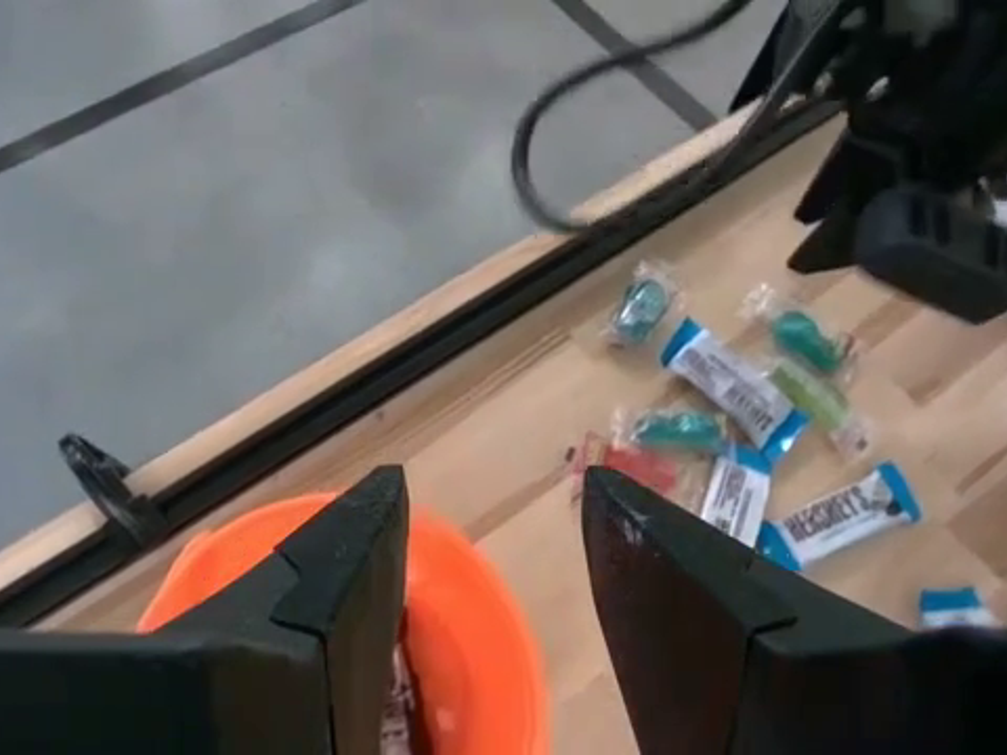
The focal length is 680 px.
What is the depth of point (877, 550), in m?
0.36
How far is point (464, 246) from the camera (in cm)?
147.5
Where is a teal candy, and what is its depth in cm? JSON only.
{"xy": [798, 334], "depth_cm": 41.5}
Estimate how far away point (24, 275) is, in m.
1.45
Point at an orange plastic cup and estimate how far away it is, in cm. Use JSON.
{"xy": [470, 646], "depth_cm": 25.9}
